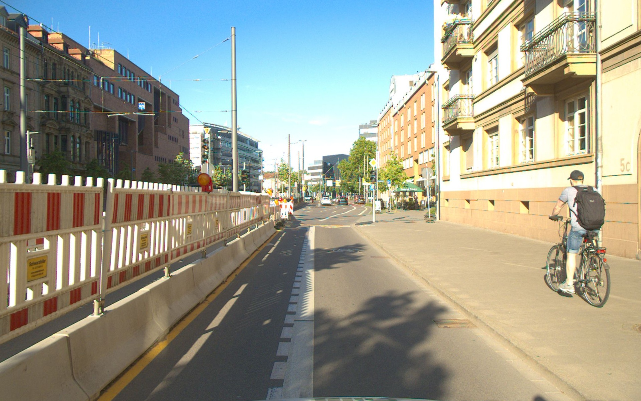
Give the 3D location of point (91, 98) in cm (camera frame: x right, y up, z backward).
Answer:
(-2957, 1185, -6820)

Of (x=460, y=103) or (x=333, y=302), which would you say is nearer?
(x=333, y=302)

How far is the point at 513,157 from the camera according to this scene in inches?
772

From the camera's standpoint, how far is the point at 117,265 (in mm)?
4870

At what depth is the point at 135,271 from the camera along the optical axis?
534 cm

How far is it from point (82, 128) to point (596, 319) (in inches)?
2556

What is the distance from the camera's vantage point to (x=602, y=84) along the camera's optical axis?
43.5 feet

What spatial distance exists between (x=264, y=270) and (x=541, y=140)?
414 inches

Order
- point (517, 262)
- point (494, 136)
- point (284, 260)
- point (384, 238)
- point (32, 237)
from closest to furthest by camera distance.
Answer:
point (32, 237), point (517, 262), point (284, 260), point (384, 238), point (494, 136)

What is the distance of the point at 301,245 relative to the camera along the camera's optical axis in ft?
56.0

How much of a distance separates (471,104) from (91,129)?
54684mm

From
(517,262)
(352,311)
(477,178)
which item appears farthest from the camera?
(477,178)

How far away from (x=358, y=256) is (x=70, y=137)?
54214 mm

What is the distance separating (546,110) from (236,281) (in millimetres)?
11693

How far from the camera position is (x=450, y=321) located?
6.94 metres

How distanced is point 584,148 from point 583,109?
1.03m

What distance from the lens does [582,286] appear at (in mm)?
7450

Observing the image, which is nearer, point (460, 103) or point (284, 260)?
point (284, 260)

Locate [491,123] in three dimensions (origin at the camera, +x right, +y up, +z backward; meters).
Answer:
(6.81, 2.89, -22.16)

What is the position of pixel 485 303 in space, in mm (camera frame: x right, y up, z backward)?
(2246, -1427, -7573)

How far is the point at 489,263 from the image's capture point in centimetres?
1172

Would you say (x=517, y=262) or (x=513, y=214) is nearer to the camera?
(x=517, y=262)

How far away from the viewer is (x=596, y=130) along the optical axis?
45.0 ft
